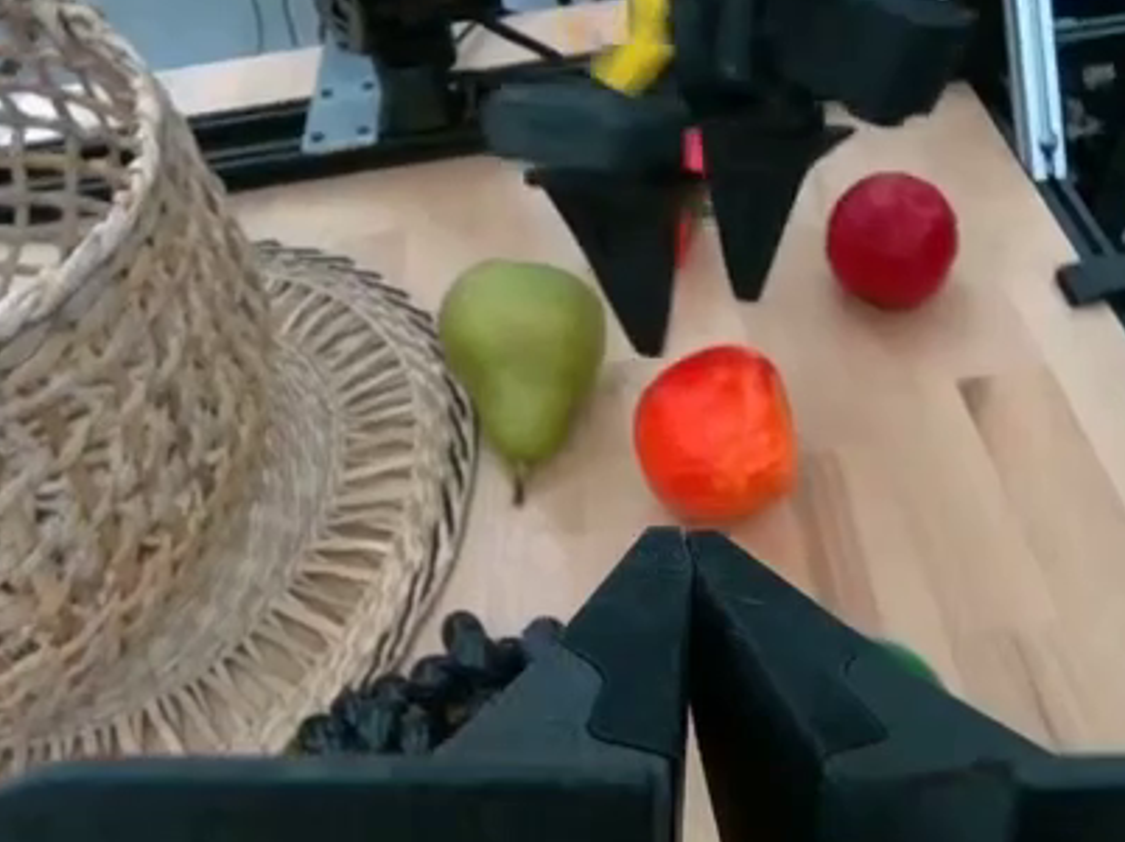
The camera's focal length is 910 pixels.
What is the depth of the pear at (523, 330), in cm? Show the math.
Actual size ≈ 8.8 cm
Opposite edges: (492, 262), (570, 432)
Apparent size = √((570 − 492)² + (432 − 262)²) = 187 px
Distance = focal length × actual size ÷ apparent size = 910 × 8.8 ÷ 187 = 42.8 cm
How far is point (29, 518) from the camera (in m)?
0.278
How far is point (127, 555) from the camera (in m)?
0.309
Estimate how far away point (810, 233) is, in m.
0.518
